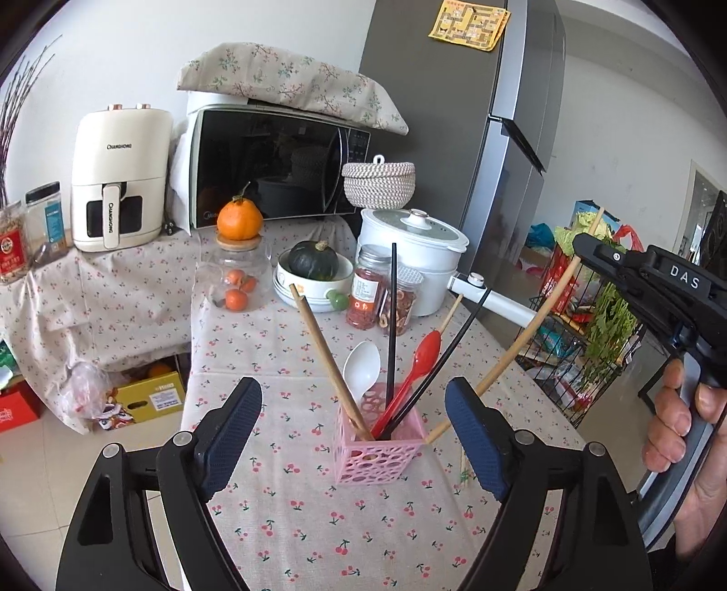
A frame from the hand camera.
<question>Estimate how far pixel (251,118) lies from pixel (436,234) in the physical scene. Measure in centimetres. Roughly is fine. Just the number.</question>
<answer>46</answer>
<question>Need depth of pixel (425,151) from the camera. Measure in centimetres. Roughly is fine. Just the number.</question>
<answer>76</answer>
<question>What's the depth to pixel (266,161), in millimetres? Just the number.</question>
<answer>526</answer>
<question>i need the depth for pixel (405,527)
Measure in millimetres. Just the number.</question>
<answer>228</answer>
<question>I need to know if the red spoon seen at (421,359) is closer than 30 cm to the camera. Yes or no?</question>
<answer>yes</answer>
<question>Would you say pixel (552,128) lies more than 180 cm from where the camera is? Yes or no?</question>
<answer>no</answer>
